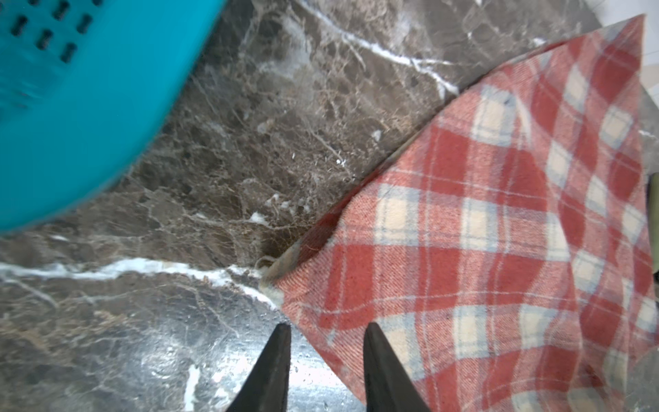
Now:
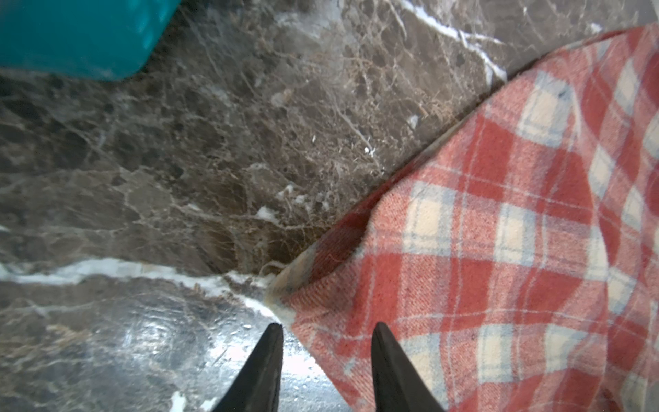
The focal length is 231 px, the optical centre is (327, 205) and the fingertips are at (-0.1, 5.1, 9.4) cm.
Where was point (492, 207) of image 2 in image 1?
[455, 202]
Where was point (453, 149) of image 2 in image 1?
[412, 155]
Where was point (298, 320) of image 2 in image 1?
[287, 300]
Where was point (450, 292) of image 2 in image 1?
[420, 276]
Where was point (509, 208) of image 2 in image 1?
[471, 202]
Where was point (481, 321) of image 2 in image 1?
[454, 302]
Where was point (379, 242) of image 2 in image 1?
[349, 234]
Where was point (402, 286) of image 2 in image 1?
[376, 273]
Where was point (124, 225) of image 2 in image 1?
[149, 232]
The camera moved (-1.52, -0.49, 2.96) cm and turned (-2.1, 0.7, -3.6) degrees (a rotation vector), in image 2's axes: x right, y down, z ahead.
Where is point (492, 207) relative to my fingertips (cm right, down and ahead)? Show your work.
Match in image 1: (455, 202)
Lens distortion: small
Without the rotation = (455, 202) rotated by (2.1, -0.7, 3.6) degrees = (452, 201)
Shift in x = 452 - 492 = -40 px
Pixels from centre = 452 - 327 = 125 px
Depth = (focal length × move right - pixels from centre × move ahead) / shift = (231 × (-1.52) - 125 × 2.96) / (-40) = (-351.12 - 370) / (-40) = -721.12 / (-40) = 18.0 cm
Right of the camera = (x - centre x) × depth / focal length = (492 - 327) × 18.0 / 231 = 12.9 cm
Down from the camera = (y - centre y) × depth / focal length = (207 - 205) × 18.0 / 231 = 0.2 cm
From the fingertips = (right, down, depth) - fingertips = (12.9, 0.2, 18.0) - (-0.1, 5.1, 9.4) = (13.0, -4.9, 8.6) cm
Is that point where the fingertips would close? no
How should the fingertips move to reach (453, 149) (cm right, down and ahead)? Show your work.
Match in image 1: (412, 155)
Lens distortion: small
Without the rotation = (412, 155) rotated by (2.1, -0.7, 3.6) degrees = (413, 152)
Shift in x = 413 - 453 = -40 px
Pixels from centre = 413 - 327 = 86 px
Depth = (focal length × move right - pixels from centre × move ahead) / shift = (231 × (-1.52) - 86 × 2.96) / (-40) = (-351.12 - 254.56) / (-40) = -605.68 / (-40) = 15.1 cm
Right of the camera ≈ 8.2 cm
Down from the camera ≈ -3.5 cm
From the fingertips = (right, down, depth) - fingertips = (8.2, -3.5, 15.1) - (-0.1, 5.1, 9.4) = (8.3, -8.6, 5.7) cm
Is that point where the fingertips would close? no
